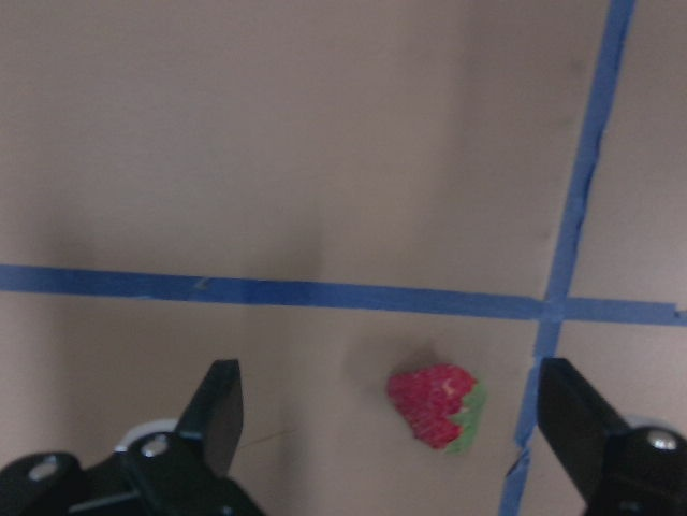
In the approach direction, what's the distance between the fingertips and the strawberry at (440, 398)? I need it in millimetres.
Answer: 17 mm
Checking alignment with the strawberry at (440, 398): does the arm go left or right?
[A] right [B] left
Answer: [A]
